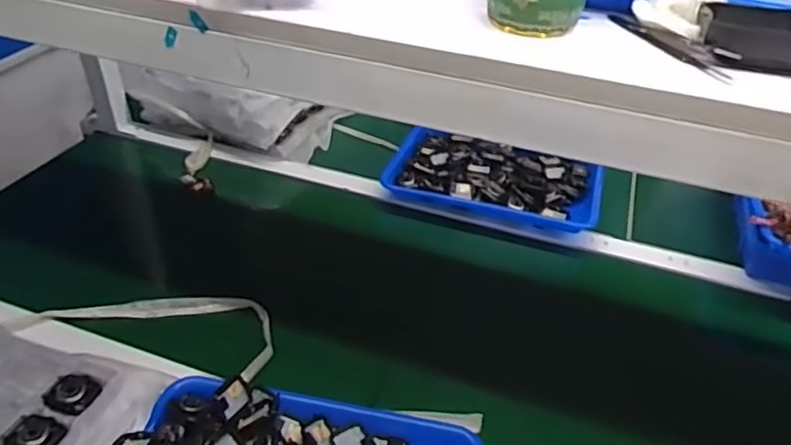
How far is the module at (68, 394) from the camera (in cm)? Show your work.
Endpoints: (89, 375), (54, 411)
True size: about 4.9 cm
Size in the image = sqrt((89 - 54)^2 + (411 - 375)^2) = 50 px
Focal length: about 610 px
Depth = focal length * true size / size in the image = 610 * 4.9 / 50 = 59.8 cm
